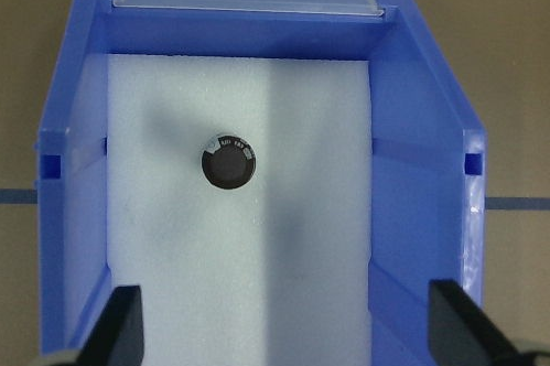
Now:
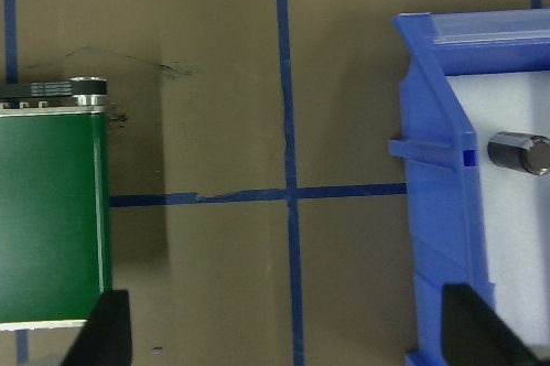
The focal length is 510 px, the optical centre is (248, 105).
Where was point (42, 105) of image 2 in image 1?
out of view
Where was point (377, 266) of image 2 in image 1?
hidden
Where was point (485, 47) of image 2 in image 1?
[192, 18]
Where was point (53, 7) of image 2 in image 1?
out of view
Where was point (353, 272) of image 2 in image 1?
[32, 302]
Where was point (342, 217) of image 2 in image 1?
[22, 230]
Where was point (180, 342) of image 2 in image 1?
out of view
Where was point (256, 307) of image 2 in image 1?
out of view
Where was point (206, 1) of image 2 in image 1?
out of view
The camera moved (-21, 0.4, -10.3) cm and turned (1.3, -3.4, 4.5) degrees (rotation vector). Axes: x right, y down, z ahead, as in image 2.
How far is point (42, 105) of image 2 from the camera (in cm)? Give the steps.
In image 1: out of view, so can't triangulate
Depth ≈ 38.5 cm
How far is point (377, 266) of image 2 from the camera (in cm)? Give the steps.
In image 1: hidden, so can't triangulate
Depth ≈ 45.7 cm
